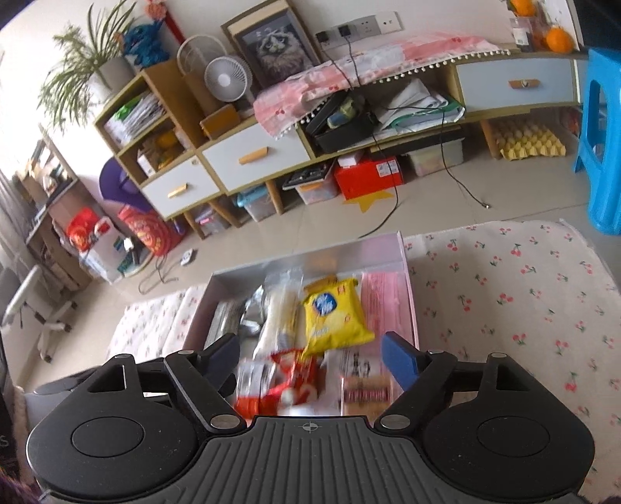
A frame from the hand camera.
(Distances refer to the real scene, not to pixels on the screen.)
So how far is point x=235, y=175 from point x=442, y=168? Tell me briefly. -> Approximately 75.8 centimeters.
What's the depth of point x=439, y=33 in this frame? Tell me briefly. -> 65.6 centimeters, roughly.
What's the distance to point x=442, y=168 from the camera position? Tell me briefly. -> Estimated at 91.2 centimeters.
